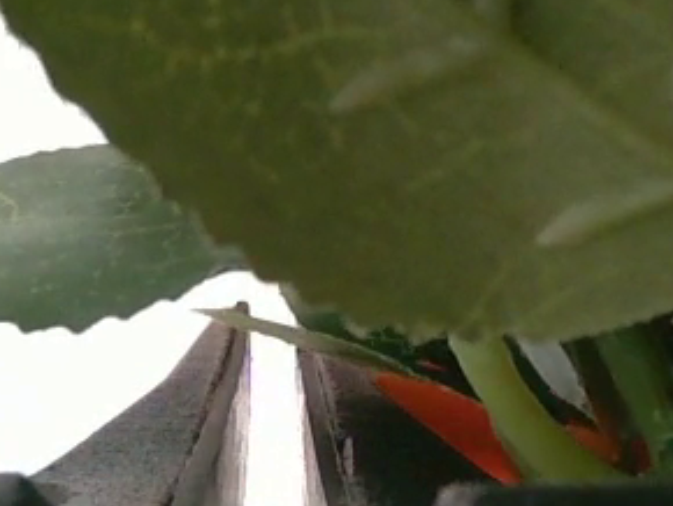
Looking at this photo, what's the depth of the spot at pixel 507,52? about 2.5 inches
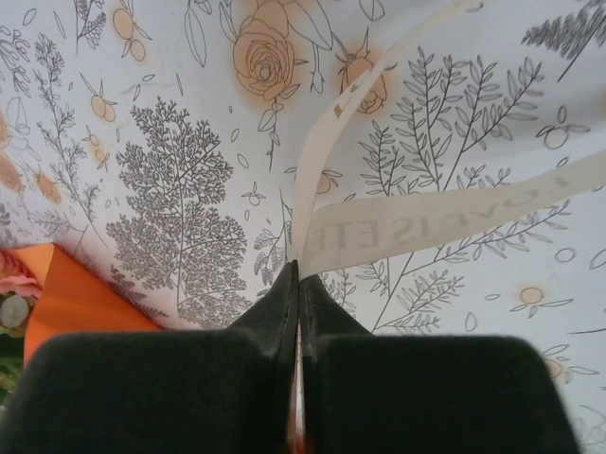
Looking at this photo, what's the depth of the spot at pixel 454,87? about 4.8 inches
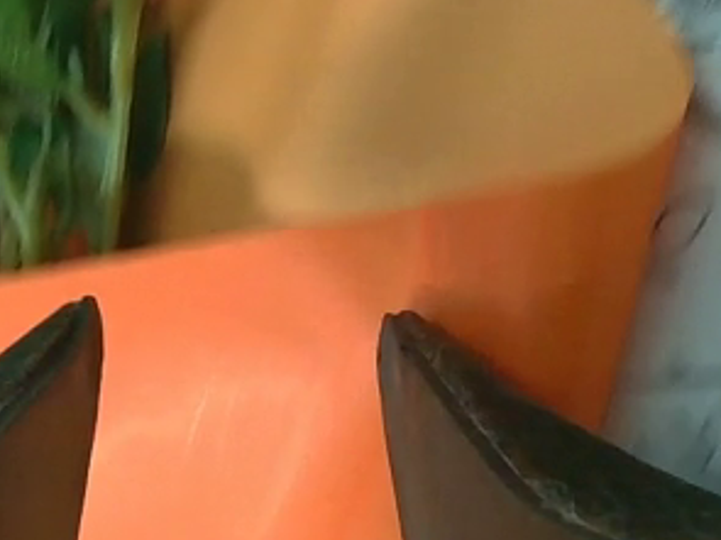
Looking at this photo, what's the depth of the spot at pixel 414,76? about 5.8 inches
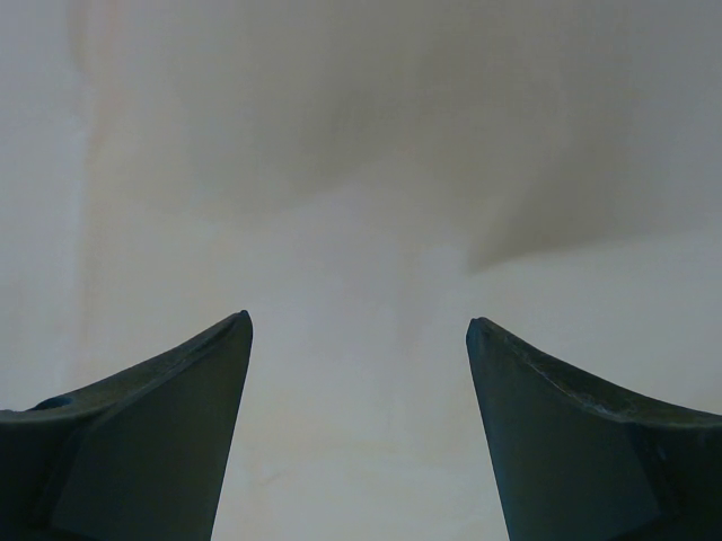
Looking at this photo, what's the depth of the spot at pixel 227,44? about 6.1 inches
